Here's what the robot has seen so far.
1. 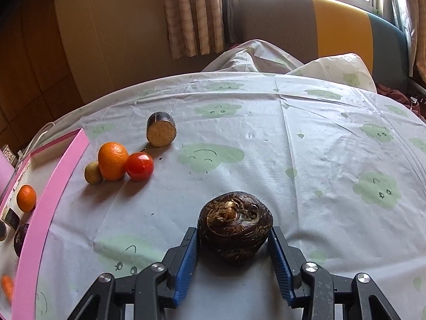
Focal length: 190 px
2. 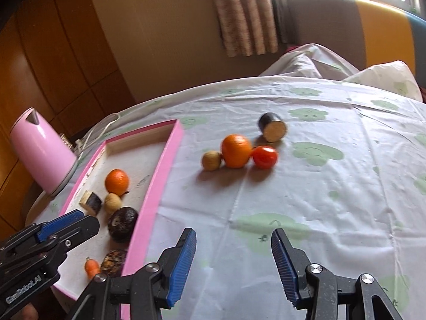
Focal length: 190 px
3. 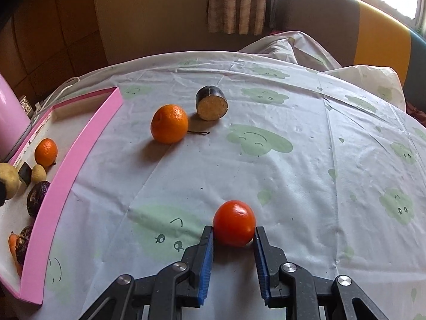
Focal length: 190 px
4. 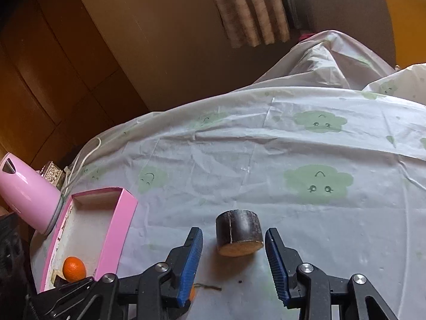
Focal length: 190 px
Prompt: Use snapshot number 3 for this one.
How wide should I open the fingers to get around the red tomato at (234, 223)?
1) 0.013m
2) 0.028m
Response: 2

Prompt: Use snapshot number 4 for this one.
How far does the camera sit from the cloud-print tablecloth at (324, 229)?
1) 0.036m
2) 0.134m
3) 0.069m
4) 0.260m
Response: 2

